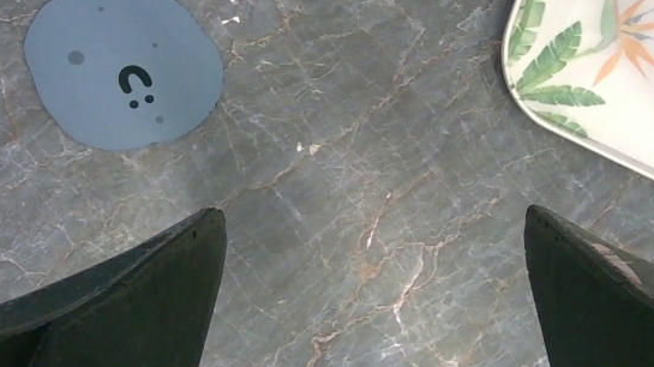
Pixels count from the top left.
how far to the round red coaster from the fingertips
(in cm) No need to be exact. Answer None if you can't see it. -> None
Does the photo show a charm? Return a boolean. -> false
